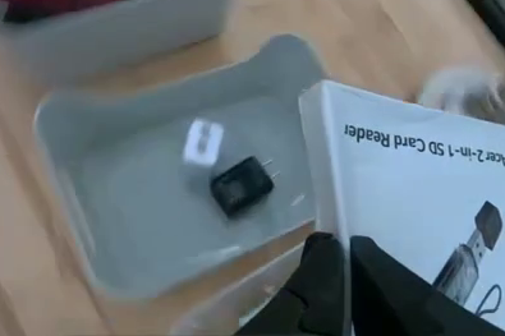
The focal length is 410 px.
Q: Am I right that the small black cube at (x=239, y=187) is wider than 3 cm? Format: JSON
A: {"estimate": true}
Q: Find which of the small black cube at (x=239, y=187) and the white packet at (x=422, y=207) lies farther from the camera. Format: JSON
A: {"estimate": "small black cube"}
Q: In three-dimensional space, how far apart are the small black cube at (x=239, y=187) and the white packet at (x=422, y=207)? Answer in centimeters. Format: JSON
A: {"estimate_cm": 20.3}
